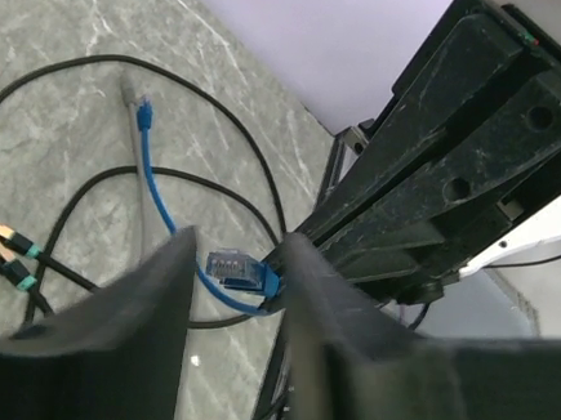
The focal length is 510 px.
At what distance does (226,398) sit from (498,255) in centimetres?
28.7

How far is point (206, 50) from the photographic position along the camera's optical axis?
623mm

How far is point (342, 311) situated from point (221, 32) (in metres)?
0.635

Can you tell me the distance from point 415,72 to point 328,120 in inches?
24.23

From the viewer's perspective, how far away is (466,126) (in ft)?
0.570

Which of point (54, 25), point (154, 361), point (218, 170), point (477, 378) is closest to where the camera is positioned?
point (477, 378)

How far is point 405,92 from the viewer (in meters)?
0.177

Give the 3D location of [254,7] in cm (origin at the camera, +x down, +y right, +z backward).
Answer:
(-28.6, -3.6, -69.5)

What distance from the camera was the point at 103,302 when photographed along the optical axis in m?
0.090

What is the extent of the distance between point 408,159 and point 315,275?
0.277 ft

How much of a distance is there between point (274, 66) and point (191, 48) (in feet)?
0.580

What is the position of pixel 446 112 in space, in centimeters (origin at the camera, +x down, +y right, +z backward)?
(-3.3, 5.6, -17.0)

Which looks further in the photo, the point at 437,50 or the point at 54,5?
the point at 54,5

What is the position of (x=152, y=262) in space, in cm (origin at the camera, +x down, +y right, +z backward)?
(1.2, -2.9, -11.3)

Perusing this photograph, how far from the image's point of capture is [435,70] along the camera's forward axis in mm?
171

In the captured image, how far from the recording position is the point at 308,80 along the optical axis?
757mm

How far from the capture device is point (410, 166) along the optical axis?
17.9cm

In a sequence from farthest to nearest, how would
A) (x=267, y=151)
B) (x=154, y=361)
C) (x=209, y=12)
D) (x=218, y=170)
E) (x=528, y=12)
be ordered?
(x=209, y=12) > (x=267, y=151) > (x=218, y=170) > (x=528, y=12) > (x=154, y=361)

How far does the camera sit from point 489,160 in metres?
0.165

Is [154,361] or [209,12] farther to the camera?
[209,12]

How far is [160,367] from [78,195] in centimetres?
35.2

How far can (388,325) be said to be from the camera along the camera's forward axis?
81 mm

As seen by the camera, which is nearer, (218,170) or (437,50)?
(437,50)
